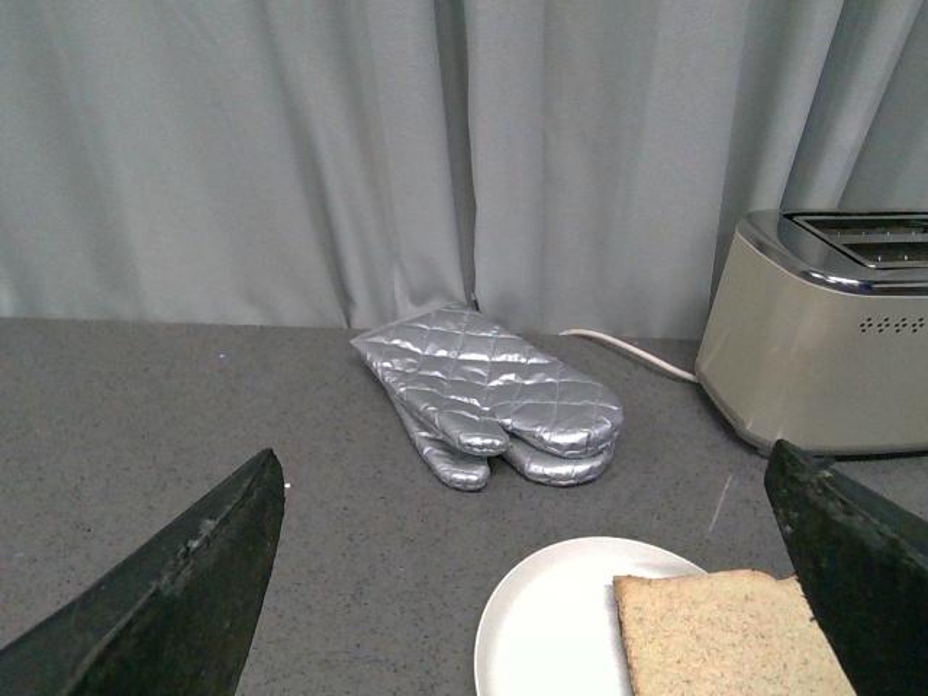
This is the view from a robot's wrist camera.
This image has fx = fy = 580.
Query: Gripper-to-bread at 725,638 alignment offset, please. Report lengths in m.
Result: 0.150 meters to the right and 0.257 meters down.
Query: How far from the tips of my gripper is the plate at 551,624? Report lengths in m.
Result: 0.319 meters.
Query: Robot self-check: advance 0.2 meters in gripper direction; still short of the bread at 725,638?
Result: No.
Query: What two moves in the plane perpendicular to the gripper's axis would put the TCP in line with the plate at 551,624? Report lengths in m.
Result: 0.047 meters to the right and 0.272 meters down.
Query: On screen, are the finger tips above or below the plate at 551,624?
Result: Above.
